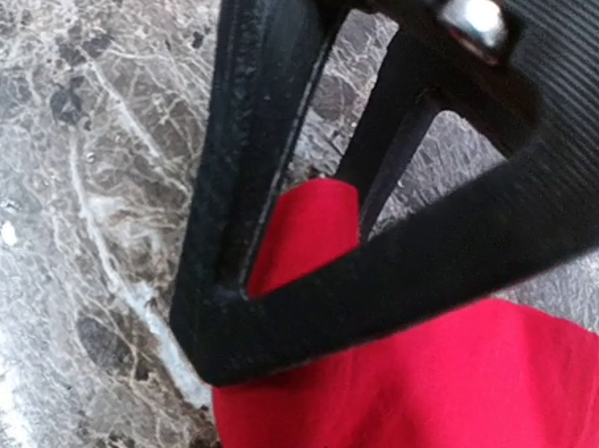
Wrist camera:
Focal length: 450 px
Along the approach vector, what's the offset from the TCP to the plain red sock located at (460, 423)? 13 millimetres from the fingertips.
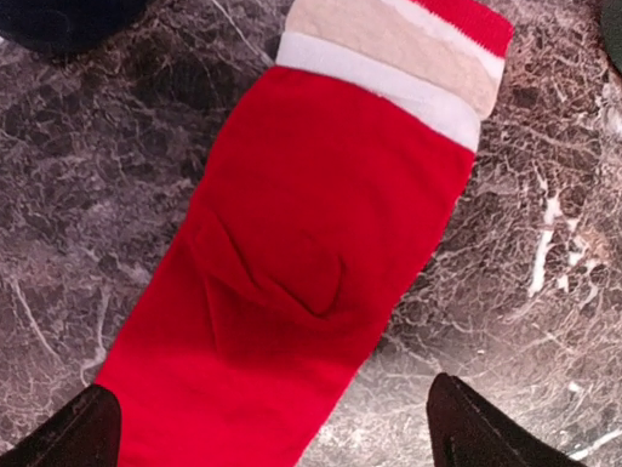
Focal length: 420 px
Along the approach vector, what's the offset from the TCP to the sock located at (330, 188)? 54 millimetres from the fingertips.
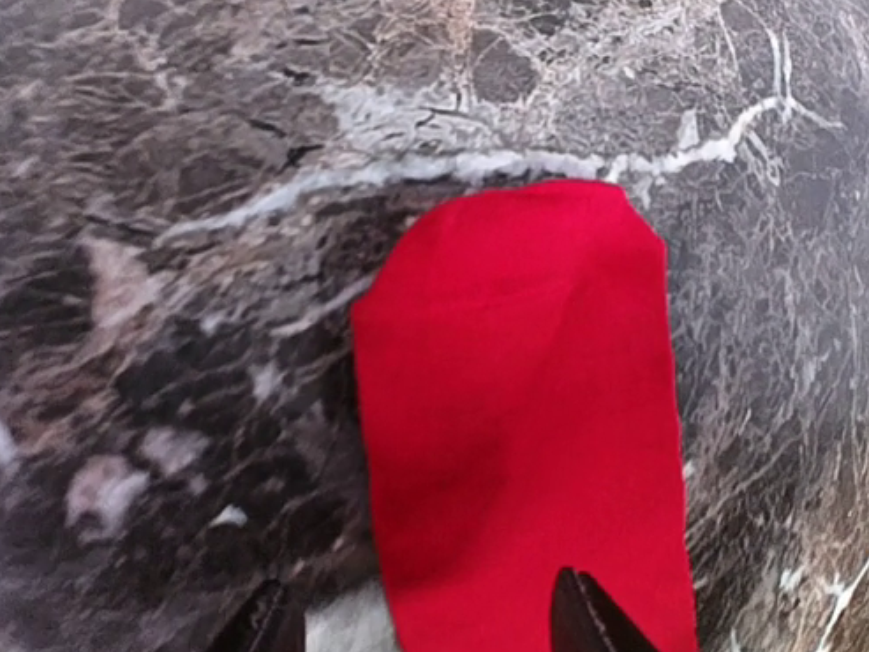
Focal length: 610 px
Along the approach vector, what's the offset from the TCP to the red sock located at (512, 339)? 37 millimetres from the fingertips.
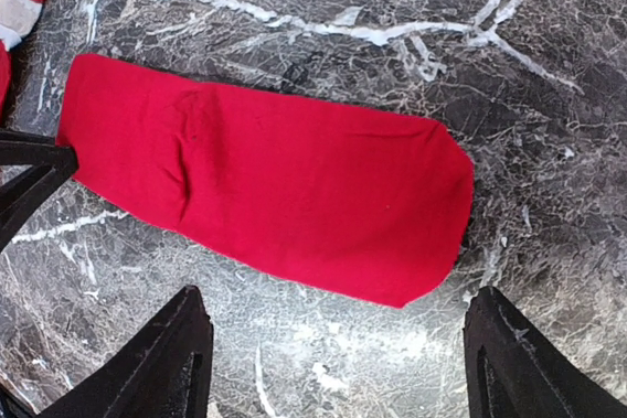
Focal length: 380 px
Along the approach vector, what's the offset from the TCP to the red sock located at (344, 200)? 71 millimetres from the fingertips.
